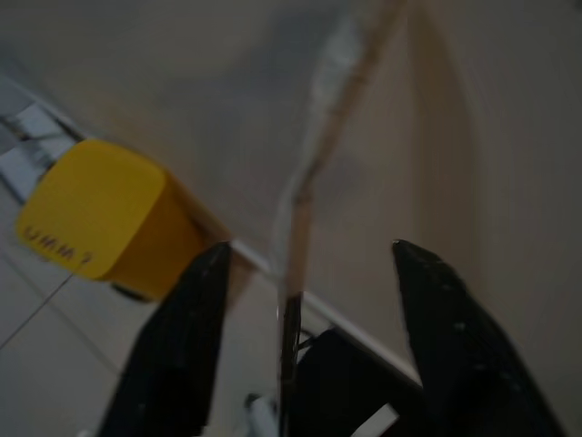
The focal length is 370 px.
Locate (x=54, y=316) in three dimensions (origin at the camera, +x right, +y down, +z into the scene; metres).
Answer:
(-0.651, 0.270, 0.992)

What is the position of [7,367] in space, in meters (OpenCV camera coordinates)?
(-0.744, 0.391, 0.953)

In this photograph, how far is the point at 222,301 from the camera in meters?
0.096

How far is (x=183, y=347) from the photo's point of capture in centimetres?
7.1

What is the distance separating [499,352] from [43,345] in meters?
1.181

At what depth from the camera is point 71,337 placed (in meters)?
0.967

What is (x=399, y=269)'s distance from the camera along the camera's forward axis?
104 mm

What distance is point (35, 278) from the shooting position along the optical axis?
3.407ft

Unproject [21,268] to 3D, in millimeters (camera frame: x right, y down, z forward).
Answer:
(-788, 149, 1057)

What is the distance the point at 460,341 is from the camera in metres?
0.074

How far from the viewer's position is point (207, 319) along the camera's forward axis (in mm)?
84

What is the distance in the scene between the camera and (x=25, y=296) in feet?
3.348

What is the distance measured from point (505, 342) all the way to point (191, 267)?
0.070 meters

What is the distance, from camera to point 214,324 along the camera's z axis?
8.8 centimetres

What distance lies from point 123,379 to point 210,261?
3.3 cm
